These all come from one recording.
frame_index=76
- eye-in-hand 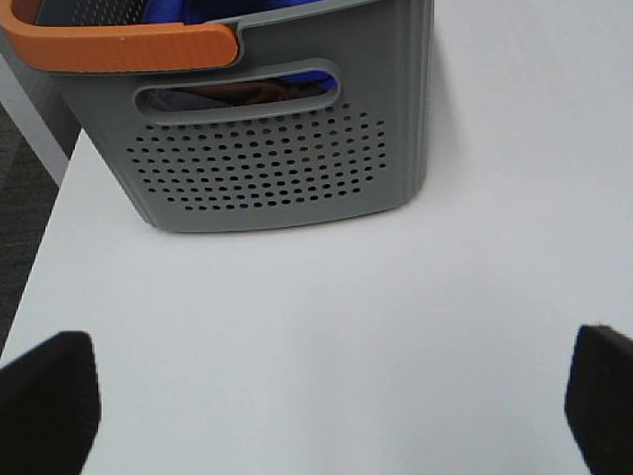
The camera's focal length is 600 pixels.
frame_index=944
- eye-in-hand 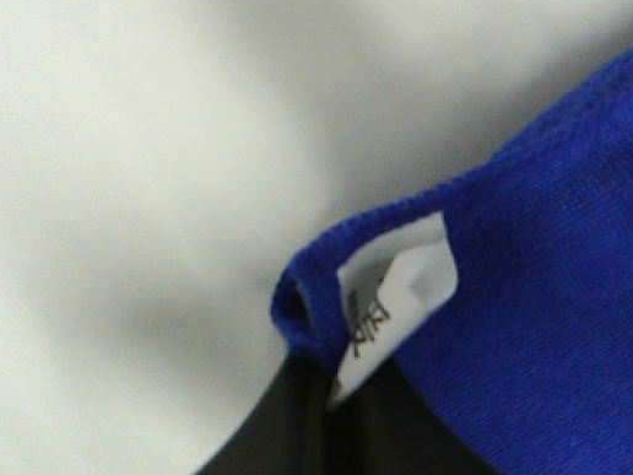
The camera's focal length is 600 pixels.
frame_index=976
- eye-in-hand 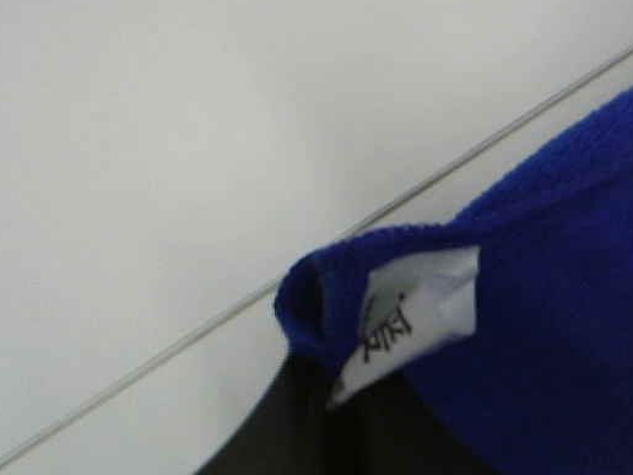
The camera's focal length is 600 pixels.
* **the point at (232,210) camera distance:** 252 mm
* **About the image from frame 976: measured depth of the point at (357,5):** 277 mm
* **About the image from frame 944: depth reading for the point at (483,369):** 135 mm
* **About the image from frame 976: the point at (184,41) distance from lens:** 299 mm
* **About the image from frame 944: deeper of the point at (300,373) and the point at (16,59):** the point at (16,59)
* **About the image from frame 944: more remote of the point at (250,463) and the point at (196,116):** the point at (196,116)
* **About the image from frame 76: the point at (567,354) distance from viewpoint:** 377 mm
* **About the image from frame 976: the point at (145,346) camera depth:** 240 mm
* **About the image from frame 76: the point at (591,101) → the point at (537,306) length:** 214 mm
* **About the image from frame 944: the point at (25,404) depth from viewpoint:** 158 mm
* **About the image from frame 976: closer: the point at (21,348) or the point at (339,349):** the point at (339,349)
